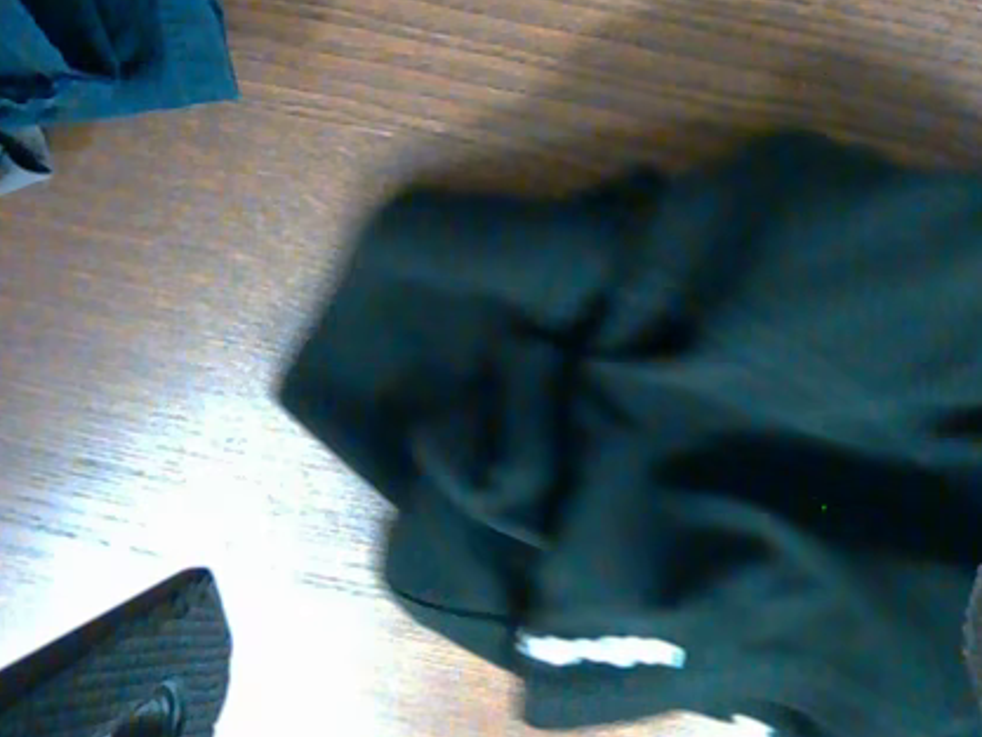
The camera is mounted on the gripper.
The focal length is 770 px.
What move in the plane perpendicular to the gripper's axis makes the tool tip face the small white logo at (556, 651) head-on? Answer in a sentence. -> You point straight at the small white logo at (556, 651) after moving 0.015 m left and 0.131 m down.
In order to align with the cloth at (31, 17), should the arm translate left or right? Answer in a sentence. -> To center on the cloth at (31, 17), the arm must translate left.
Distance the end effector must still advance to come level with the small white logo at (556, 651)? Answer in a sentence. -> The fingertips would come level with the small white logo at (556, 651) after a forward move of 0.109 m.
In the eye-in-hand camera, how far vertically is the cloth at (31, 17) from the gripper's approach line? Answer in a sentence. -> Aligning the fingers with the cloth at (31, 17), as seen in the wrist camera, takes a vertical move of 0.062 m up.
What's the lateral misalignment of the fabric at (766, 384) relative to the jaws? Answer in a sentence. -> In the left-right direction, the fabric at (766, 384) is displaced from the claw by 0.046 m right.
